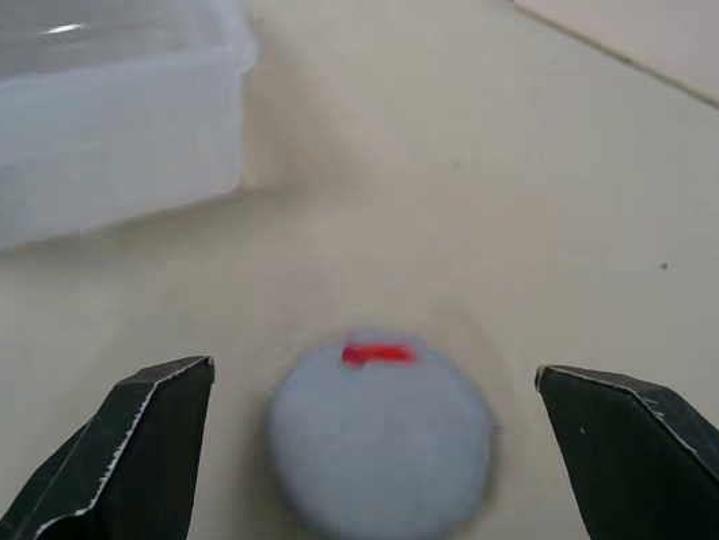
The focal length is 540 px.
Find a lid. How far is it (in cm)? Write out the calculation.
Location: (380, 441)
Endpoints: (267, 432), (494, 447)
Apparent size = √((494 − 267)² + (447 − 432)²) = 227 px
Actual size ≈ 5.0 cm
Depth = focal length × actual size / apparent size = 540 × 5.0 / 227 = 11.9 cm
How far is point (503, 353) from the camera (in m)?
0.134
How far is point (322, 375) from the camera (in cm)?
12.7
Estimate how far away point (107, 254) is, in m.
0.152
